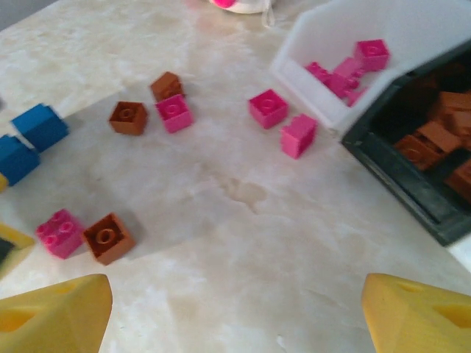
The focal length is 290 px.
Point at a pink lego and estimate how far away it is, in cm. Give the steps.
Pixel: (59, 234)
Opposite edges: (49, 221), (75, 249)
Span in pixels = sqrt((75 - 49)^2 + (249 - 221)^2) = 38 px
Actual span ≈ 3.5 cm
Depth = focal length * actual span / span in pixels = 290 * 3.5 / 38 = 26.7 cm
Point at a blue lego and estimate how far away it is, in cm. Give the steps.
Pixel: (41, 126)
Opposite edges: (26, 137), (56, 114)
Span in pixels = sqrt((56 - 26)^2 + (137 - 114)^2) = 38 px
Actual span ≈ 4.0 cm
Depth = focal length * actual span / span in pixels = 290 * 4.0 / 38 = 30.5 cm
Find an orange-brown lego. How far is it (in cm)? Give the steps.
Pixel: (108, 239)
Opposite edges: (97, 223), (120, 257)
Span in pixels = sqrt((120 - 97)^2 + (257 - 223)^2) = 41 px
Actual span ≈ 3.6 cm
Depth = focal length * actual span / span in pixels = 290 * 3.6 / 41 = 25.5 cm
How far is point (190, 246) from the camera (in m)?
0.258
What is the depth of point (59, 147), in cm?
33.2
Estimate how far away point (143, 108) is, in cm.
32.4
